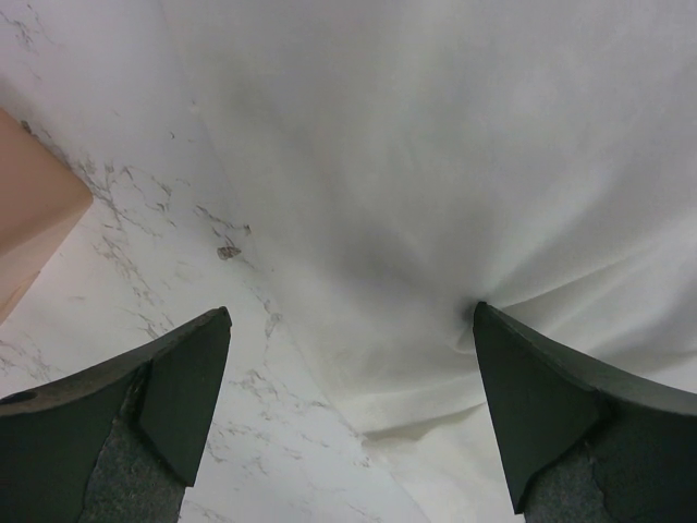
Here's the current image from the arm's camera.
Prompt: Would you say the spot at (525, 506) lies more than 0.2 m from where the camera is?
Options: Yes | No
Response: No

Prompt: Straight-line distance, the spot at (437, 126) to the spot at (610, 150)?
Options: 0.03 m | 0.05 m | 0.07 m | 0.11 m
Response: 0.05 m

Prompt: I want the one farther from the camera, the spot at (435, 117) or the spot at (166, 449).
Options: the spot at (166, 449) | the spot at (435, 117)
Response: the spot at (435, 117)

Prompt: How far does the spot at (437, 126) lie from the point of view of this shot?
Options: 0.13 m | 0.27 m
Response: 0.13 m

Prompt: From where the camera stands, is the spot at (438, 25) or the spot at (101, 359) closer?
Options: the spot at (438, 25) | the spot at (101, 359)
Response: the spot at (438, 25)

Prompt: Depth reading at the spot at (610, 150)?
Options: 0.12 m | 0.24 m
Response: 0.12 m

